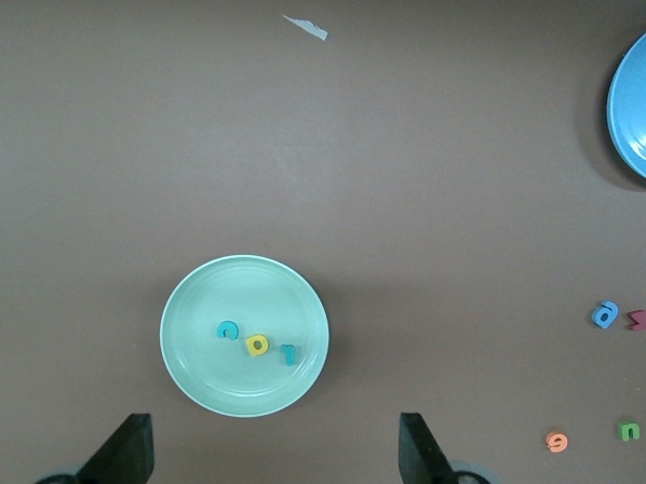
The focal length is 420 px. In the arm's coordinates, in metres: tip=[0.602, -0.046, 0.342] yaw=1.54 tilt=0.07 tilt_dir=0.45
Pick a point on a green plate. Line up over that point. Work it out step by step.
Green plate: at (244, 292)
Spot straight below the gripper: (285, 274)
Error right in the picture ≈ -0.049 m
Error up in the picture ≈ -0.022 m
Picture right, in the arm's axes = (cos(yaw), sin(yaw)) = (cos(1.54), sin(1.54)) = (0.031, 1.000)
Picture up, in the arm's axes = (-sin(yaw), cos(yaw)) = (-1.000, 0.031)
Move = error right × picture right + error up × picture up = -0.049 × (0.031, 1.000) + (-0.022) × (-1.000, 0.031) = (0.020, -0.050) m
New position = tip + move = (0.602, -0.046) + (0.020, -0.050) = (0.622, -0.096) m
Distance to move = √(0.020² + (-0.050)²) = 0.054 m
Lined up before the move (within 0.02 m)? 0.054 ≥ 0.02, so no
